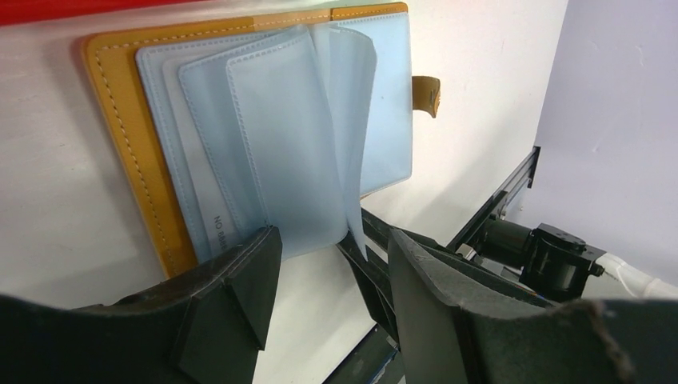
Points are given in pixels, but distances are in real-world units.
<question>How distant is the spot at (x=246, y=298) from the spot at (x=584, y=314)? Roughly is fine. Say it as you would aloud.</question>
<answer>nine centimetres</answer>
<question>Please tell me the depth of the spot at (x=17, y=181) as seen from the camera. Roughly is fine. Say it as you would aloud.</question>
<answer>nine centimetres</answer>
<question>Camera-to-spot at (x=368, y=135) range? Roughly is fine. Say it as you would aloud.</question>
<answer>nineteen centimetres</answer>
